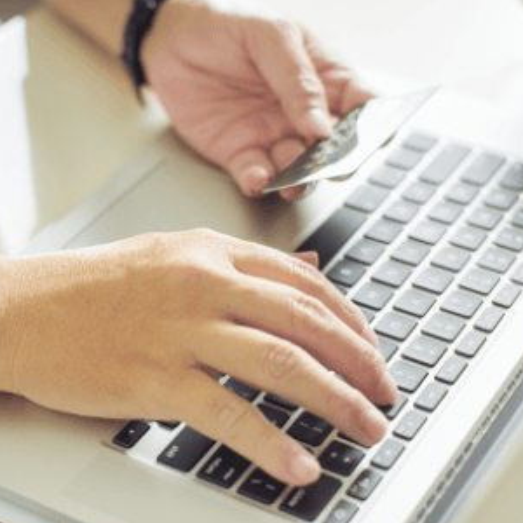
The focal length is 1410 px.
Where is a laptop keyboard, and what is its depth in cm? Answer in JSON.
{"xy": [414, 302], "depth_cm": 55.3}
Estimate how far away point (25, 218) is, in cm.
63.9
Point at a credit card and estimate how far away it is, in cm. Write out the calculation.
Pixel: (353, 140)
Opposite edges: (267, 192), (438, 86)
Size in pixels = sqrt((438 - 267)^2 + (192 - 86)^2) = 201 px
Real size: about 8.4 cm
Depth = focal length * real size / size in pixels = 1410 * 8.4 / 201 = 58.9 cm
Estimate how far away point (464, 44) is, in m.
0.723
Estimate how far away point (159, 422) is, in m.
0.524
